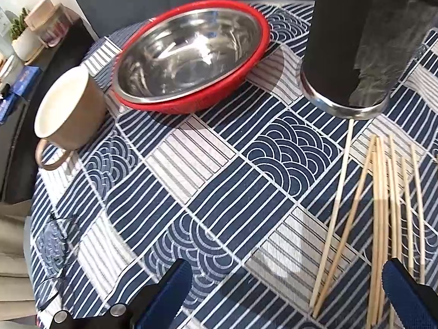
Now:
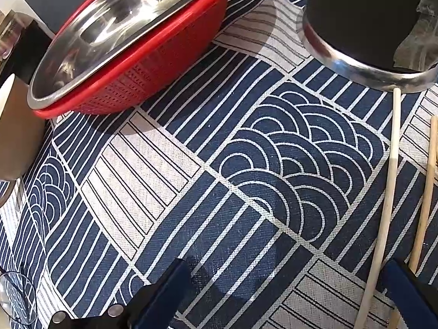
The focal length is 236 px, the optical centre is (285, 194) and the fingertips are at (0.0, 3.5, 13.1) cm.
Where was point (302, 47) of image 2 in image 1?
[298, 88]
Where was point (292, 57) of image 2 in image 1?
[291, 94]
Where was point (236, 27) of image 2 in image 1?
[258, 69]
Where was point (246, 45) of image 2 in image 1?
[264, 84]
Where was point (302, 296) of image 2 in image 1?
[288, 226]
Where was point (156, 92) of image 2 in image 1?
[206, 107]
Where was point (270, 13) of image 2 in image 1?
[280, 62]
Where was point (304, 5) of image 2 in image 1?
[302, 56]
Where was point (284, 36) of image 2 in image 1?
[287, 80]
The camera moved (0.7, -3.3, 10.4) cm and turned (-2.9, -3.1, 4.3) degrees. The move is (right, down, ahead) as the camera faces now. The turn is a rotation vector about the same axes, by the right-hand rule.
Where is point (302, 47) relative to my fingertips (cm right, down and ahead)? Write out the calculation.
Same point in image 1: (298, 88)
Lens distortion: too large to triangulate
Depth by eye ≈ 13.9 cm
Right of the camera ≈ 1.2 cm
Down from the camera ≈ -10.0 cm
From the fingertips = (right, down, depth) − fingertips = (1.2, -10.0, 13.9) − (0.0, 3.5, 13.1) = (1.2, -13.5, 0.8) cm
Between the fingers? no
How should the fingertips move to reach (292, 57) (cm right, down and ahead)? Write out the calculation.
Same point in image 1: (291, 94)
Lens distortion: too large to triangulate
Depth by eye ≈ 13.7 cm
Right of the camera ≈ 0.5 cm
Down from the camera ≈ -9.1 cm
From the fingertips = (right, down, depth) − fingertips = (0.5, -9.1, 13.7) − (0.0, 3.5, 13.1) = (0.5, -12.6, 0.6) cm
Between the fingers? no
